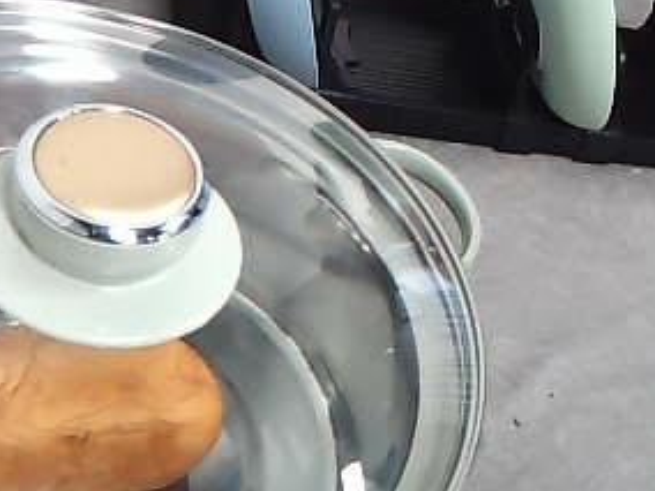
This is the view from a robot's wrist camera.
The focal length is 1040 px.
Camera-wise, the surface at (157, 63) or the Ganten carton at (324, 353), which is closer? no Ganten carton visible
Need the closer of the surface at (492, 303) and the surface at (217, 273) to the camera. the surface at (217, 273)
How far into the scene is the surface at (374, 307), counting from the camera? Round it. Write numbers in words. thirty-nine centimetres
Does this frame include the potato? yes
